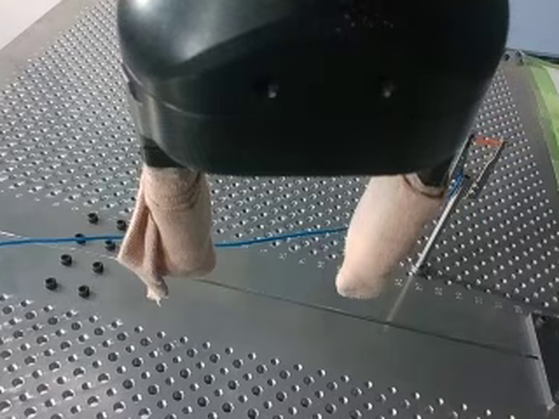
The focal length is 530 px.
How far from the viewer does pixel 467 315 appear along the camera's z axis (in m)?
0.522

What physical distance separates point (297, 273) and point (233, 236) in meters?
0.079

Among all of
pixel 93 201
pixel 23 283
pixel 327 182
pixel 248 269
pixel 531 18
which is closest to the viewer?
pixel 23 283

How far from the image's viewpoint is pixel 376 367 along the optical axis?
0.460m

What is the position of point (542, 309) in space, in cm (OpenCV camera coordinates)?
(26.3, 10.1, 54.5)

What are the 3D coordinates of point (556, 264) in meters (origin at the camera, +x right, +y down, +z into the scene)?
(0.303, 0.061, 0.600)

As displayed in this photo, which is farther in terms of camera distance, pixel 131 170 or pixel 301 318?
pixel 131 170

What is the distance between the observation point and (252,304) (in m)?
0.487

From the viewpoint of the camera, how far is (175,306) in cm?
47.0

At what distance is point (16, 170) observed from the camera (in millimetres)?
568

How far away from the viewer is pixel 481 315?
526 mm

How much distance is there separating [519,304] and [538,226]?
141 millimetres

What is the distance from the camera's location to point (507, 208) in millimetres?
661

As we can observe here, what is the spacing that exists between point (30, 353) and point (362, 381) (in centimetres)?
27.2

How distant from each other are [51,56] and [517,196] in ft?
2.171

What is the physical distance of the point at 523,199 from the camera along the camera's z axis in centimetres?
68.1

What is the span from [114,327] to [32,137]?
29.2 centimetres

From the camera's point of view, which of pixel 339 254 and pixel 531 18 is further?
pixel 531 18

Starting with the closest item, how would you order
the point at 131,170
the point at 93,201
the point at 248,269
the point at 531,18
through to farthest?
the point at 248,269 < the point at 93,201 < the point at 131,170 < the point at 531,18

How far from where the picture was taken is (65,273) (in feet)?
1.561

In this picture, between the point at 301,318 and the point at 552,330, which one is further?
the point at 552,330

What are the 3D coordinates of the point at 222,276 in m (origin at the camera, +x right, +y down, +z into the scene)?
(-0.055, 0.065, 0.506)

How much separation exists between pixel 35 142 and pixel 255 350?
36.6cm
